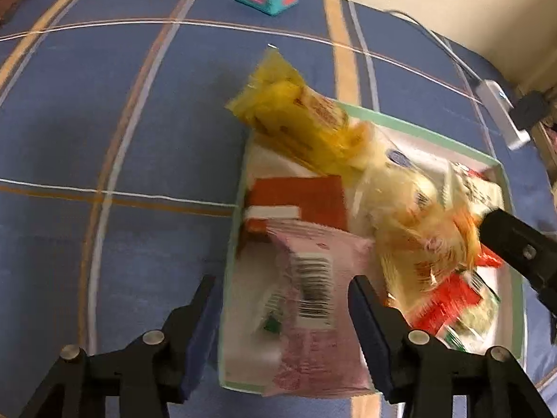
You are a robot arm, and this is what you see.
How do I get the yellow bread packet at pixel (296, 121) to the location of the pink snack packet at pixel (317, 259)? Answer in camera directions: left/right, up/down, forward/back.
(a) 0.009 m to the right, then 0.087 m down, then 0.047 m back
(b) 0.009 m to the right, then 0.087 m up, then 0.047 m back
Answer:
a
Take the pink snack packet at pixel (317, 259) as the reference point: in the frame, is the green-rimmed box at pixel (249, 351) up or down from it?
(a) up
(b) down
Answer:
b
